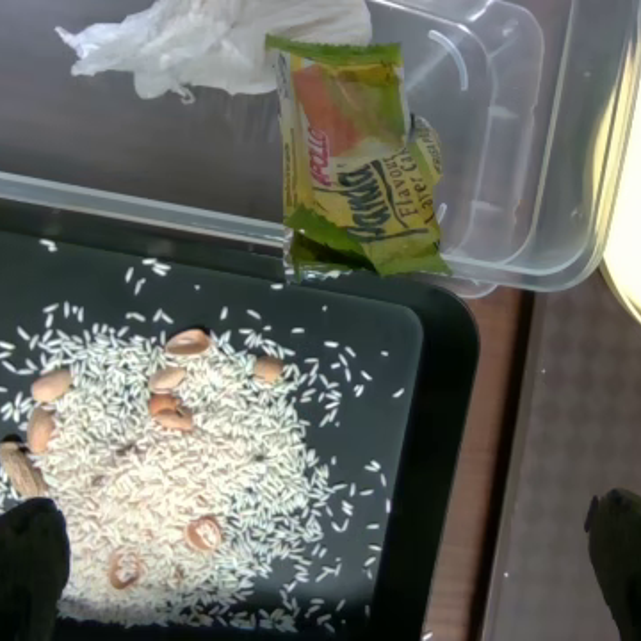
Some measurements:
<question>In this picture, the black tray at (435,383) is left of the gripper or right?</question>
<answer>right</answer>
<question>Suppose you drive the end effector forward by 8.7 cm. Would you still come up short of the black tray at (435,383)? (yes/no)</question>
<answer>yes</answer>
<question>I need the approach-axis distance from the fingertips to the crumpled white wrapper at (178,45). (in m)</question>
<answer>approx. 0.164 m</answer>
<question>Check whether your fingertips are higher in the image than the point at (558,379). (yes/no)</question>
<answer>no</answer>
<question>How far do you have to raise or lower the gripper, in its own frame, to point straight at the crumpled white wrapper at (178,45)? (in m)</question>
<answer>0.070 m up</answer>
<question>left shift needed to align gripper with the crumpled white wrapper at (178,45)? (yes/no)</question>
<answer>yes</answer>
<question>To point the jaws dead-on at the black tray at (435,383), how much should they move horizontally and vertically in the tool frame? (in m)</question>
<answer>0.053 m right / 0.074 m down</answer>
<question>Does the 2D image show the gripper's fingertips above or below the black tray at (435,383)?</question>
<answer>below</answer>
